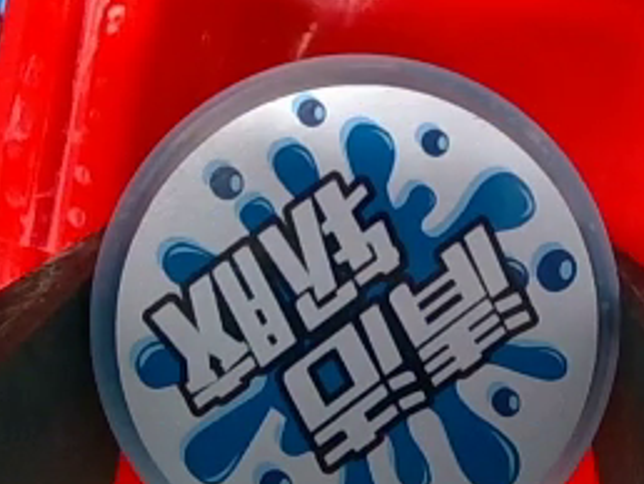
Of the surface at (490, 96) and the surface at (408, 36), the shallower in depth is the surface at (490, 96).
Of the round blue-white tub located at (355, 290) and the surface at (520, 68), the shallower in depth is the round blue-white tub located at (355, 290).
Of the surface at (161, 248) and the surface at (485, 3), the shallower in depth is the surface at (161, 248).
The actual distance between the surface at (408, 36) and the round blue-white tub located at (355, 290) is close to 111 mm.
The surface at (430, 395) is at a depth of 112 mm.
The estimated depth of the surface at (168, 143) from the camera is 113 mm.
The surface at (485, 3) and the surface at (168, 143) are 114 mm apart.
